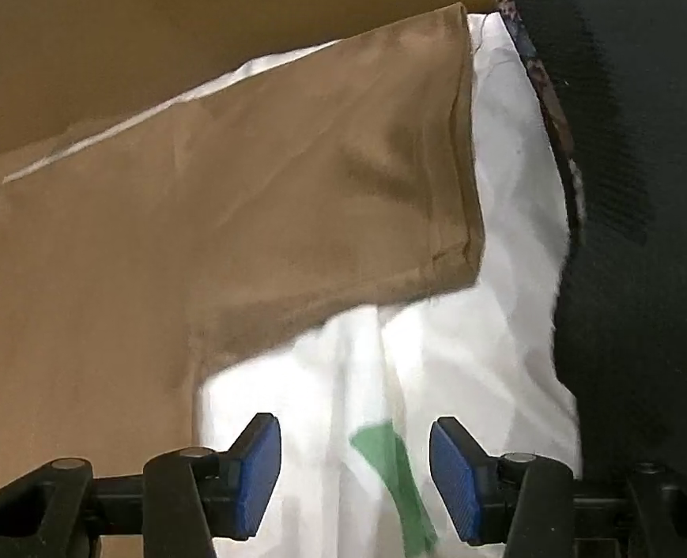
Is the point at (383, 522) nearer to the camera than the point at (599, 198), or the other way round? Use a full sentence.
Checking the point at (599, 198) against the point at (383, 522), the one with less depth is the point at (599, 198).
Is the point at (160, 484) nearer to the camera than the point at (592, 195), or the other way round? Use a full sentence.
Checking the point at (592, 195) against the point at (160, 484), the one with less depth is the point at (160, 484).
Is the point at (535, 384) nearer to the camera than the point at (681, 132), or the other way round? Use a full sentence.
Checking the point at (681, 132) against the point at (535, 384), the one with less depth is the point at (681, 132).
